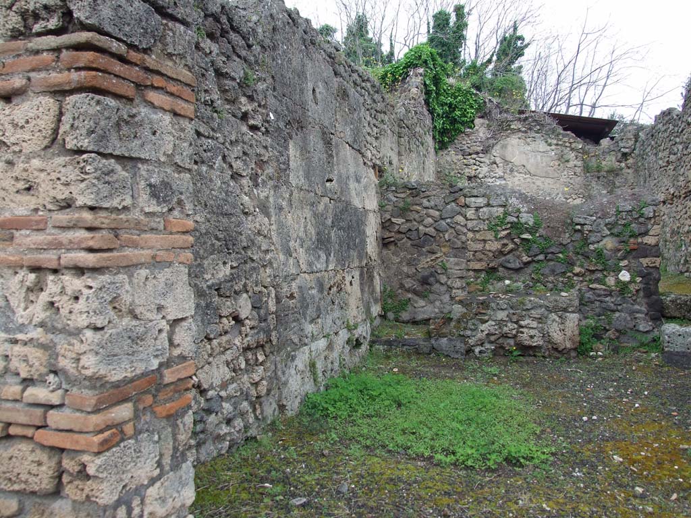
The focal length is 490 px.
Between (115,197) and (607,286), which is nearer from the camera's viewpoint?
(115,197)

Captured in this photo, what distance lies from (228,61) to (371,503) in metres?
2.94

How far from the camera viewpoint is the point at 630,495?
9.84 feet

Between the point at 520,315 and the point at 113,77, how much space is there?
540cm

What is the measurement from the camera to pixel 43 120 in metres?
1.85

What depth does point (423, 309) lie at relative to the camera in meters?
6.84

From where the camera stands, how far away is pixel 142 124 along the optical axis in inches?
79.7

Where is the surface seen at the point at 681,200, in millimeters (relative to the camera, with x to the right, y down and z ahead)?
(7245, -1260, 10625)

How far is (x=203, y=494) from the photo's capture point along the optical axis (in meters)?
2.73

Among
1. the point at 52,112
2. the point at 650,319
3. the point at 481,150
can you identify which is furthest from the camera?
the point at 481,150

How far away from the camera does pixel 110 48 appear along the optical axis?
187 cm

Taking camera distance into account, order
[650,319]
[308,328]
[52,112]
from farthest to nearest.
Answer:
[650,319] > [308,328] > [52,112]

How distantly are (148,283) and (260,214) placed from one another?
1.73 metres

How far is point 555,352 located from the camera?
238 inches

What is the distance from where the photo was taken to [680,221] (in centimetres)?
1052

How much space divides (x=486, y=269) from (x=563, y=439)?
10.7ft

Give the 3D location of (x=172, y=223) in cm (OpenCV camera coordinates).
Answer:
(-76, -15, 215)

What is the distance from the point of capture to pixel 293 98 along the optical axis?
4328mm

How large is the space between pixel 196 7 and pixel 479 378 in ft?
14.5

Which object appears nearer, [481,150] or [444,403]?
[444,403]

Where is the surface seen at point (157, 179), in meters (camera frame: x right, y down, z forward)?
(-0.79, -0.34, 2.08)

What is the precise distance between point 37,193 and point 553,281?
6159 mm

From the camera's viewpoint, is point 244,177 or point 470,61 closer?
point 244,177
